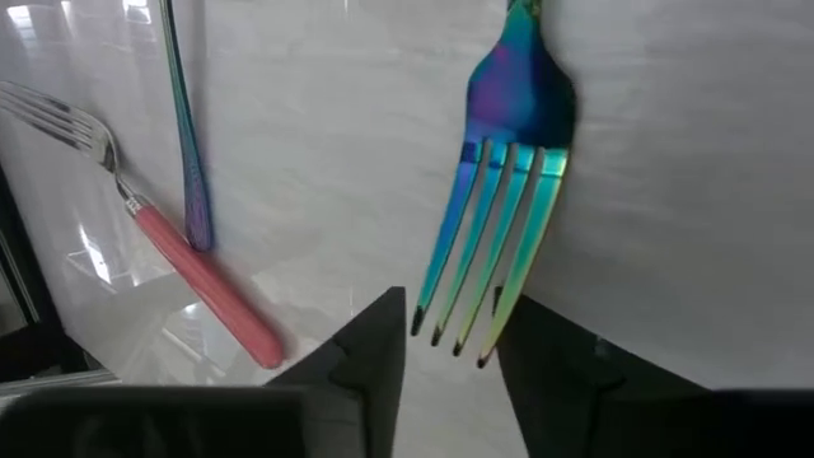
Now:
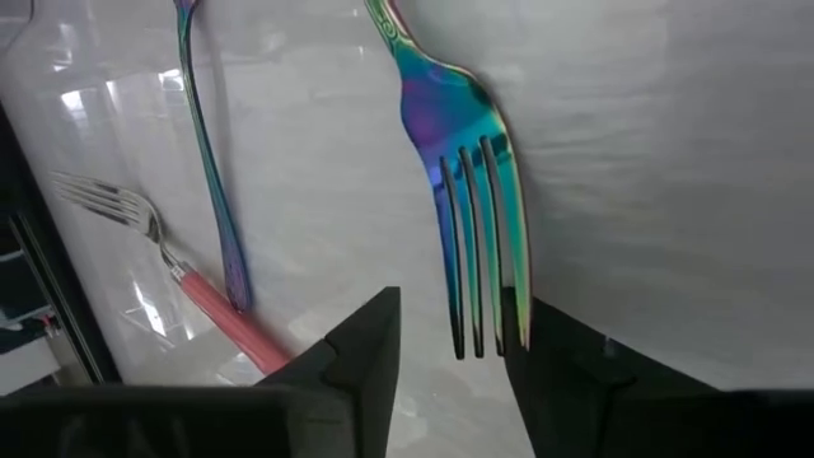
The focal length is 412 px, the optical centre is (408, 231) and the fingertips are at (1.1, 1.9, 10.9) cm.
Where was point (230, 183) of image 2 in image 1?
[200, 111]
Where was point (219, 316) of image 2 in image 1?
[177, 257]
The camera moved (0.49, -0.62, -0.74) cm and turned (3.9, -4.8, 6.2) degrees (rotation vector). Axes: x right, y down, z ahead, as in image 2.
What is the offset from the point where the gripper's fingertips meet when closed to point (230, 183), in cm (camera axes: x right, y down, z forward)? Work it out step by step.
Match in image 1: (200, 111)
Lens distortion: small
With the camera's turn undone = (200, 111) rotated by (-3.9, 4.8, -6.2) degrees = (235, 165)
Disparity in y = 165 - 183 = -18 px
Pixels from centre = 165 - 231 = -66 px
Depth = (focal length * move down - pixels from centre * move ahead) / disparity = (412 * (-0.62) - (-66) * (-0.74)) / (-18) = (-255.44 - 48.84) / (-18) = -304.28 / (-18) = 16.9 cm
Right of the camera = (x - centre x) * depth / focal length = (230 - 408) * 16.9 / 412 = -7.3 cm
Down from the camera = (y - centre y) * depth / focal length = (183 - 231) * 16.9 / 412 = -2.0 cm
From the fingertips = (right, down, depth) - fingertips = (-7.3, -2.0, 16.9) - (1.1, 1.9, 10.9) = (-8.4, -3.9, 6.0) cm
Between the fingers? no
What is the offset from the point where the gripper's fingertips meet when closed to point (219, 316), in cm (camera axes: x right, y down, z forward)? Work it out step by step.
Match in image 1: (177, 257)
Lens distortion: small, but the point shifts too little to triangulate reliably
Estimated depth: about 20.0 cm
Right of the camera = (x - centre x) * depth / focal length = (219 - 408) * 20.0 / 412 = -9.2 cm
Down from the camera = (y - centre y) * depth / focal length = (316 - 231) * 20.0 / 412 = 4.1 cm
From the fingertips = (right, down, depth) - fingertips = (-9.2, 4.1, 20.0) - (1.1, 1.9, 10.9) = (-10.3, 2.2, 9.1) cm
Between the fingers? no
